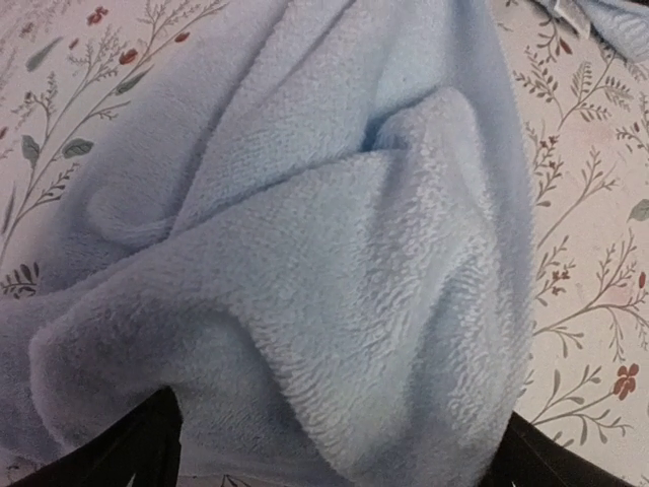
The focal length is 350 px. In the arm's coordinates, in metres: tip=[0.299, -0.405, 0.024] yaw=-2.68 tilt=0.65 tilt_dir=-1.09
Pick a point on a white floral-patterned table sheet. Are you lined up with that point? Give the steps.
White floral-patterned table sheet: pixel (77, 58)
Going straight down, the gripper lands at: (322, 413)
Error right in the picture ≈ -0.142 m
Error up in the picture ≈ 0.164 m
Picture right, in the arm's axes = (cos(yaw), sin(yaw)) = (cos(-2.68), sin(-2.68)) = (-0.895, -0.445)
Picture up, in the arm's axes = (-sin(yaw), cos(yaw)) = (0.445, -0.895)
Move = error right × picture right + error up × picture up = -0.142 × (-0.895, -0.445) + 0.164 × (0.445, -0.895) = (0.200, -0.084) m
Target = tip + move = (0.299, -0.405) + (0.200, -0.084) = (0.499, -0.489) m
Distance to move = √(0.200² + (-0.084)²) = 0.217 m
Lined up (within 0.02 m)? 0.217 ≥ 0.02, so no
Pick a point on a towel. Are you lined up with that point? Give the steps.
Towel: pixel (291, 242)
Going straight down, the gripper lands at: (322, 413)
Error right in the picture ≈ -0.007 m
Error up in the picture ≈ 0.048 m
Picture right, in the arm's axes = (cos(yaw), sin(yaw)) = (cos(-2.68), sin(-2.68)) = (-0.895, -0.445)
Picture up, in the arm's axes = (-sin(yaw), cos(yaw)) = (0.445, -0.895)
Move = error right × picture right + error up × picture up = -0.007 × (-0.895, -0.445) + 0.048 × (0.445, -0.895) = (0.028, -0.040) m
Target = tip + move = (0.299, -0.405) + (0.028, -0.040) = (0.327, -0.445) m
Distance to move = √(0.028² + (-0.040)²) = 0.049 m
Lined up (within 0.02 m)? 0.049 ≥ 0.02, so no
